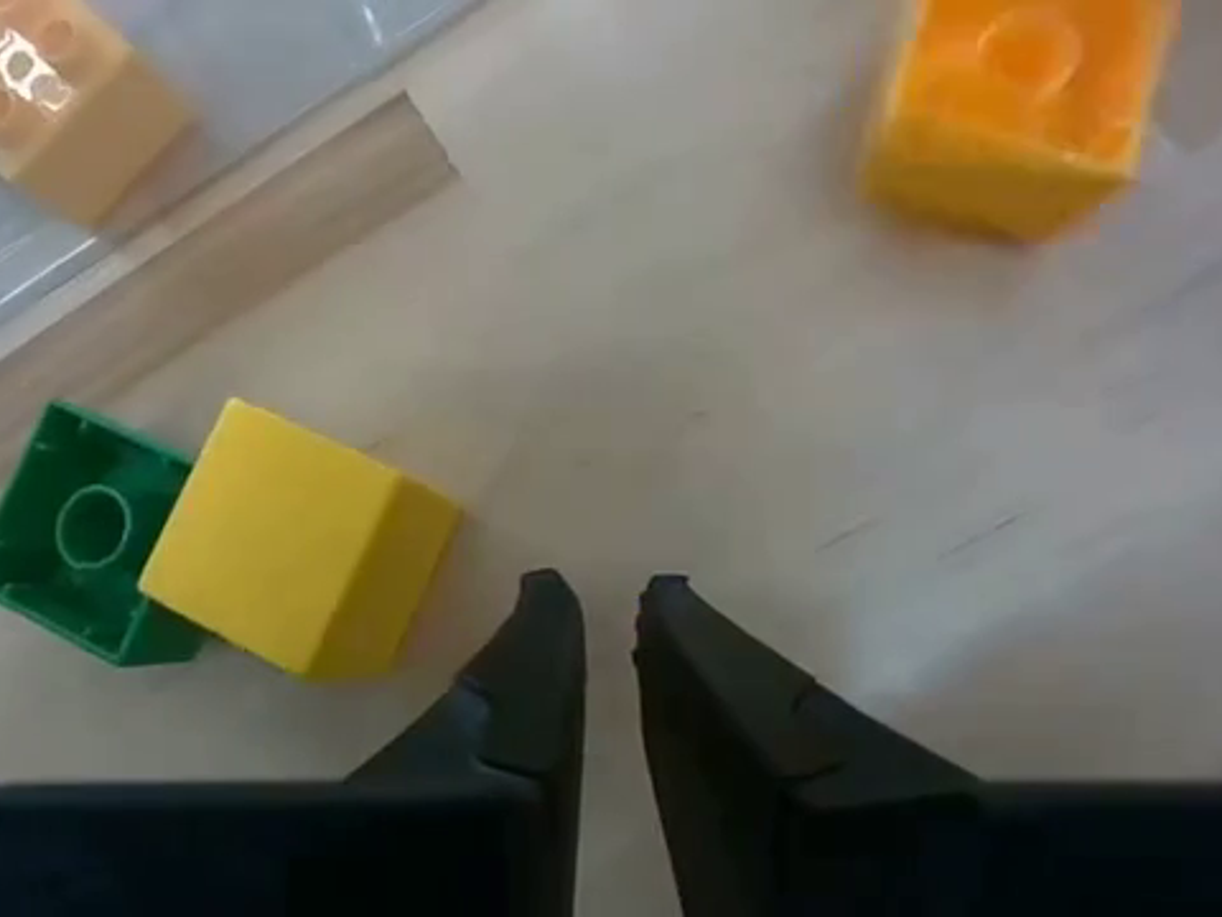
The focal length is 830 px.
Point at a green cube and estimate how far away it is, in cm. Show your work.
Location: (77, 531)
Edges: (67, 640), (163, 446)
Span in the image = sqrt((163 - 67)**2 + (640 - 446)**2) = 216 px
Actual span ~ 3.1 cm
Distance from the camera = focal length * actual span / span in the image = 830 * 3.1 / 216 = 11.9 cm
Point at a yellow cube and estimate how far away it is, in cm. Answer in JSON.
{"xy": [299, 538], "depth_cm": 11.0}
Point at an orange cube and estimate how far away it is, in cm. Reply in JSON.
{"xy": [1014, 103], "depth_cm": 11.2}
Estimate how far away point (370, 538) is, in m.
0.108
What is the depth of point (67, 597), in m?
0.127
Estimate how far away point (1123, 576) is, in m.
0.118
